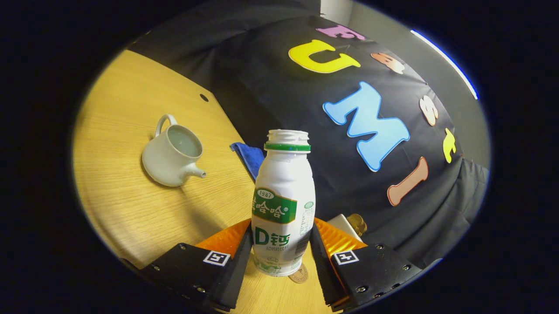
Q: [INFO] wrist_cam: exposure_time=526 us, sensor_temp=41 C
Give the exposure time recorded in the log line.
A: 526 us
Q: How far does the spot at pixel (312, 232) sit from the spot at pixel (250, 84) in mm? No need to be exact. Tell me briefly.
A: 566mm
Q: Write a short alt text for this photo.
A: A white and green bottle stands between a gripper's jaws on a wooden table, with a pale teapot to the left.
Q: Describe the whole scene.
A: A fisheye view shows a light wooden table with a white and green bottle between two black and orange gripper jaws. A pale teapot without a lid sits to the left, and something blue lies behind the bottle. Black fabric hangs in the background with large colourful letters on it, including a yellow U, a blue M and a brown I.
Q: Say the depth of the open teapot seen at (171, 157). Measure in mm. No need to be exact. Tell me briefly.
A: The open teapot seen at (171, 157) sits about 100mm away.
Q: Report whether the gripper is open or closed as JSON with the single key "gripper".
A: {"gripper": "open"}
